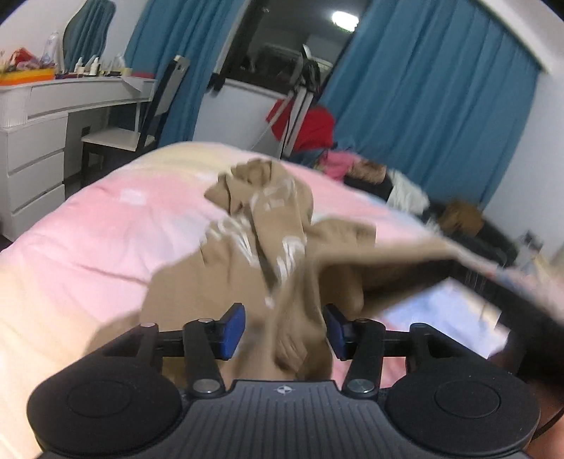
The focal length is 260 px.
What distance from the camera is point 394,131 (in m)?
1.580

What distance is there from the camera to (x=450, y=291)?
0.511m

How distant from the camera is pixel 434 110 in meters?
1.452

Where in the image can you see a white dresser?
(31, 148)

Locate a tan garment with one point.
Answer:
(268,226)

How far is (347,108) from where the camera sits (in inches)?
59.33

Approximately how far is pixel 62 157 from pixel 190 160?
88.1 centimetres

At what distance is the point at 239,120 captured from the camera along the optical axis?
5.458 feet

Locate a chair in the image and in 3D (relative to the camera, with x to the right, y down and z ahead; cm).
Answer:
[123,137], at (-93.1, -62.5, 126.2)

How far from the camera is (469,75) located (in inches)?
49.11

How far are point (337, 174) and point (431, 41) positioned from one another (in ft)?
4.043

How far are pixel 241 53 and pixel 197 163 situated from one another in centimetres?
154.5

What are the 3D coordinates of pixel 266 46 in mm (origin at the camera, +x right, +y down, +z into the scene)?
(-114, -1415, 1511)

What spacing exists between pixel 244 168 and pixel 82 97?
1.033m

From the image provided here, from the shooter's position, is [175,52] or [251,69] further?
[251,69]

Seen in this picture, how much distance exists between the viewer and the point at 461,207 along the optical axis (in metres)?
1.570

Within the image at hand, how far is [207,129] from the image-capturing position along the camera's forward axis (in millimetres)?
1698

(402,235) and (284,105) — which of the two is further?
(284,105)

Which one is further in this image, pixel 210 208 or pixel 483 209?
pixel 483 209

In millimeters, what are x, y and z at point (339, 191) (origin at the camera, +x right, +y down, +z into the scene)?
(158, -147, 712)
